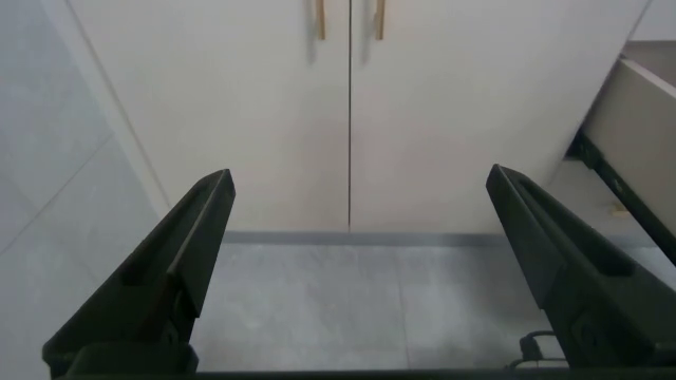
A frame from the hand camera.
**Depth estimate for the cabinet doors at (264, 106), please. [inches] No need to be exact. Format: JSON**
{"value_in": 24}

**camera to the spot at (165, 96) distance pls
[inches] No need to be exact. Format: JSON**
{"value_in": 23}

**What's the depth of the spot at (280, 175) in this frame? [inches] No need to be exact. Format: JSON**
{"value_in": 28}

